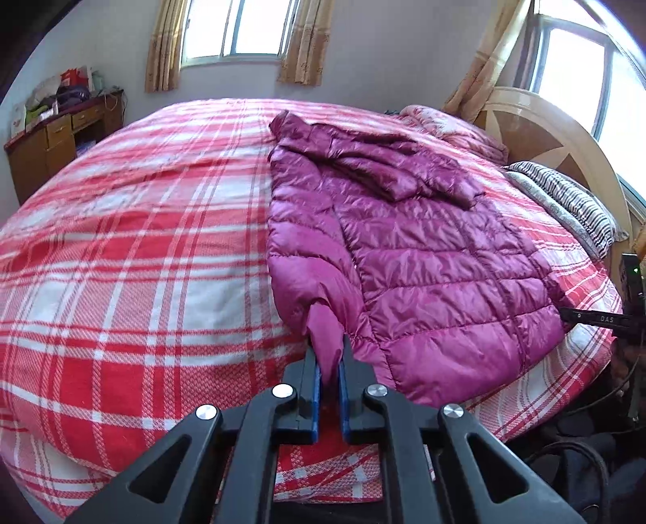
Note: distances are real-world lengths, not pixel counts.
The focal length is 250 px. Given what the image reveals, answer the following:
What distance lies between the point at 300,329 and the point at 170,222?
7.05 inches

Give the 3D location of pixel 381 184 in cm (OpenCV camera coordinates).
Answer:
(6.7, -11.0, 27.6)

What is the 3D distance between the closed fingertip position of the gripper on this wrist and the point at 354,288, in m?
0.054

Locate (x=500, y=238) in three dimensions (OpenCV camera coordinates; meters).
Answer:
(0.248, -0.053, 0.286)

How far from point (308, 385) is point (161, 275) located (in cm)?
15.0

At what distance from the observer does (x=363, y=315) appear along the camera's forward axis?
0.170 m

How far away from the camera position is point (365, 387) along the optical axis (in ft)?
0.274

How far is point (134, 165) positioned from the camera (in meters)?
0.302

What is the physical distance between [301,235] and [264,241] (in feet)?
0.154

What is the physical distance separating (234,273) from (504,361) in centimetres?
23.3

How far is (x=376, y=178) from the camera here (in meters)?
0.280

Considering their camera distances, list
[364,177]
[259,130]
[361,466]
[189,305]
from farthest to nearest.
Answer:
[259,130] > [364,177] > [189,305] > [361,466]

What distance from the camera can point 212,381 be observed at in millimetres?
129

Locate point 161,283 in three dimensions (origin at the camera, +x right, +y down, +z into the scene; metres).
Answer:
(-0.124, 0.005, 0.159)

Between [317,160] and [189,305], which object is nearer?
[189,305]

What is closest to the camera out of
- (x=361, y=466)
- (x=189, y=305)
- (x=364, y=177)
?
(x=361, y=466)

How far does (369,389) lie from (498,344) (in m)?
0.159

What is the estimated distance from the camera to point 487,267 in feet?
0.758

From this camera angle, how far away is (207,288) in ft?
0.554

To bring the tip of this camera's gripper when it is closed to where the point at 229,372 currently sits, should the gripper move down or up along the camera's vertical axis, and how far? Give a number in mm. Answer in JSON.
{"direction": "down", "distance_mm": 24}

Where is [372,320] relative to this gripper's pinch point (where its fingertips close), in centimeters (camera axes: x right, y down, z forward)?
(3.3, -0.4, 3.9)

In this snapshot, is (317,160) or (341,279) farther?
(317,160)

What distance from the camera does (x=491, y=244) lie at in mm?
269

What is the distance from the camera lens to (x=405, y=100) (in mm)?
1899

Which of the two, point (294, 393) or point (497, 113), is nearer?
point (294, 393)

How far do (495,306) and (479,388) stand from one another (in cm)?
8.5

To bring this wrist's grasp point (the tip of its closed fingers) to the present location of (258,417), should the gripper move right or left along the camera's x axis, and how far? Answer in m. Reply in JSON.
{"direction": "left", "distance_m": 0.020}
